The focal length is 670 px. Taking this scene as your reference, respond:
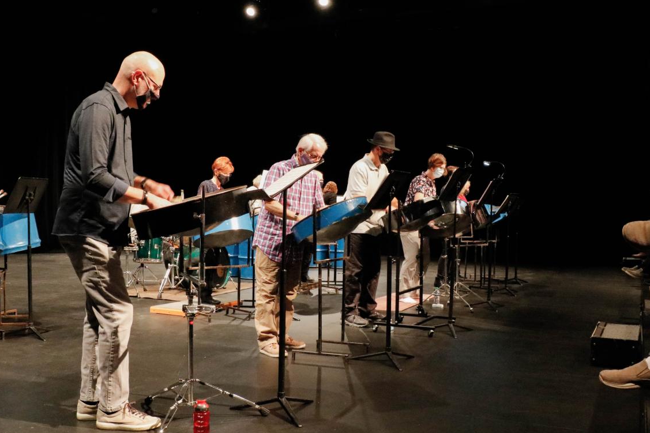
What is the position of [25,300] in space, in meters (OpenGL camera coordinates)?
(-2.66, -0.75, -5.76)

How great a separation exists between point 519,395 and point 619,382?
18.9 inches

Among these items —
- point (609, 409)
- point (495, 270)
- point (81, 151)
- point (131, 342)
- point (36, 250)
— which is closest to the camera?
point (81, 151)

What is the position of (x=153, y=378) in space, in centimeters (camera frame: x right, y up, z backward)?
(-87, -82, -331)

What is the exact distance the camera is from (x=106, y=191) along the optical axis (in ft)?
7.71

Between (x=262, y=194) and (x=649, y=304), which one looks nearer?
(x=262, y=194)

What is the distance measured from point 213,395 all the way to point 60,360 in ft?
3.74

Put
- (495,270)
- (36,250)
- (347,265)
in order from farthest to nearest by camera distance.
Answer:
(36,250) → (495,270) → (347,265)

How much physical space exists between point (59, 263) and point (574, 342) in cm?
707

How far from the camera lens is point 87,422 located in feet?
8.55

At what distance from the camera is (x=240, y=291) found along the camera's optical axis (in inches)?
252

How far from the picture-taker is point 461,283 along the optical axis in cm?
684

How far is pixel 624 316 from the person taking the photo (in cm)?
551

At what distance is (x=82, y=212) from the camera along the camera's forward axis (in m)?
2.45

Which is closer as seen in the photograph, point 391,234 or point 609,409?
point 609,409

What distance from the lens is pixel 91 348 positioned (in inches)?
102

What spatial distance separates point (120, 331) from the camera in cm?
253

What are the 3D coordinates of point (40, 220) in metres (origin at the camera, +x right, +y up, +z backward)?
(-4.75, -0.07, -10.91)

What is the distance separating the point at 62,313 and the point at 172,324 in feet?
3.33

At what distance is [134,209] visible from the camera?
107 inches

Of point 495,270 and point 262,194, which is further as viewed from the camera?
point 495,270

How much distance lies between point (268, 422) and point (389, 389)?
757mm

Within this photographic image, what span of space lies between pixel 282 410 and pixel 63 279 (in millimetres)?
5291
